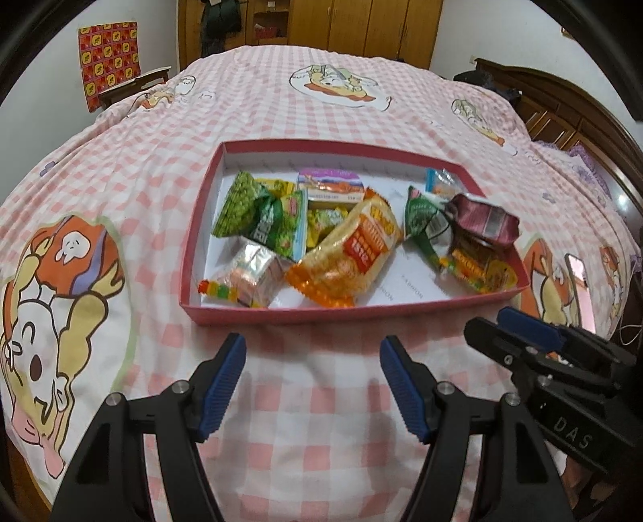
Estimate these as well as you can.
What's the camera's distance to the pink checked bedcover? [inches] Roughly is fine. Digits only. 5
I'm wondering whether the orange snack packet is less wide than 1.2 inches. No.
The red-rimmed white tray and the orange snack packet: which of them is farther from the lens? red-rimmed white tray
